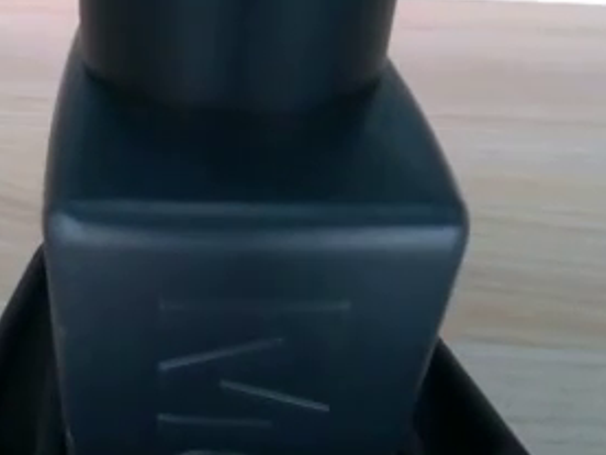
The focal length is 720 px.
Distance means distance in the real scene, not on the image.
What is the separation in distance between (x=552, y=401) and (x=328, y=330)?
0.14 m

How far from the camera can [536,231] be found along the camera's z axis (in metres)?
0.25

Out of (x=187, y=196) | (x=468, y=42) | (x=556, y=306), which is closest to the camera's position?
(x=187, y=196)

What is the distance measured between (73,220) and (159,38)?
0.063 ft

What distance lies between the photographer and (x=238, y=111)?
69 mm

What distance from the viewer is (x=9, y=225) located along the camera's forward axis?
0.22 m

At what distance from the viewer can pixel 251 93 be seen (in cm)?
6.8

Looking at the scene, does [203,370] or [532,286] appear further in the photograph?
[532,286]

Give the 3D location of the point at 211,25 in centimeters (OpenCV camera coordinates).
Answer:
(-0.8, -1.8, 6.5)

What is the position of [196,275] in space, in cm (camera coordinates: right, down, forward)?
(-0.9, 0.4, 6.2)

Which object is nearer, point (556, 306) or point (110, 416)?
point (110, 416)

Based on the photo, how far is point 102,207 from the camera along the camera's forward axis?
2.30 inches

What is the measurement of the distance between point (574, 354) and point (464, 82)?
0.533ft

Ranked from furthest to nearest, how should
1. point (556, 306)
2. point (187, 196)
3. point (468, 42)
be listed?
point (468, 42), point (556, 306), point (187, 196)

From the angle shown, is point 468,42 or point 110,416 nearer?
point 110,416

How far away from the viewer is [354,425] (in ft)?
0.24

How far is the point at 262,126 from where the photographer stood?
6.9 cm

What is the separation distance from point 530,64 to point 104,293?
1.075 ft

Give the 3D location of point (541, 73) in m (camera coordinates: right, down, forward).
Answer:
(0.101, -0.067, 0.349)

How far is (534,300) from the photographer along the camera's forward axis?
0.22m

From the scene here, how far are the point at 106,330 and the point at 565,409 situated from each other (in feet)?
0.50

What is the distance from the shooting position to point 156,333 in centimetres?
6.4
